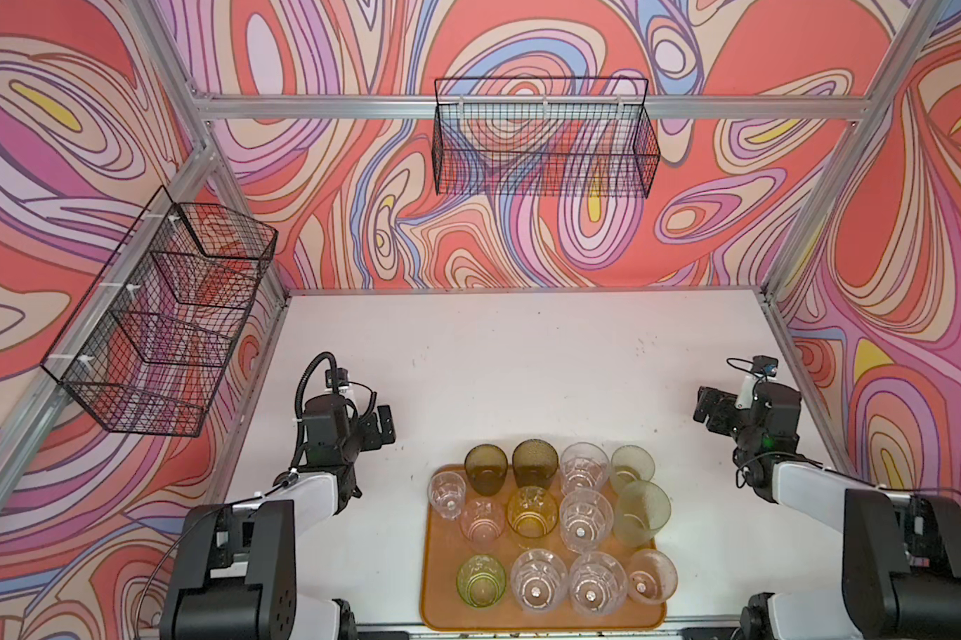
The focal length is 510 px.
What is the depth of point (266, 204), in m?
1.075
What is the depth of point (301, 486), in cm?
59.1
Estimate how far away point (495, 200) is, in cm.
109.2
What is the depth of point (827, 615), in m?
0.548
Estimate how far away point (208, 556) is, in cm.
45.2
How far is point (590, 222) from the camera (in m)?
1.137
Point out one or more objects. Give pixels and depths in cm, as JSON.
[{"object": "yellow glass", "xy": [532, 512], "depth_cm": 87.9}, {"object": "tall pale green glass", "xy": [641, 509], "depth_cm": 87.6}]
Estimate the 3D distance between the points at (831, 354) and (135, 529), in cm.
128.6
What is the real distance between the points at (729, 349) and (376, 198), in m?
0.826
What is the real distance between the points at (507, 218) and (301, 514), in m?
0.759
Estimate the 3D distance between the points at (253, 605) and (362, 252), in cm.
86.8
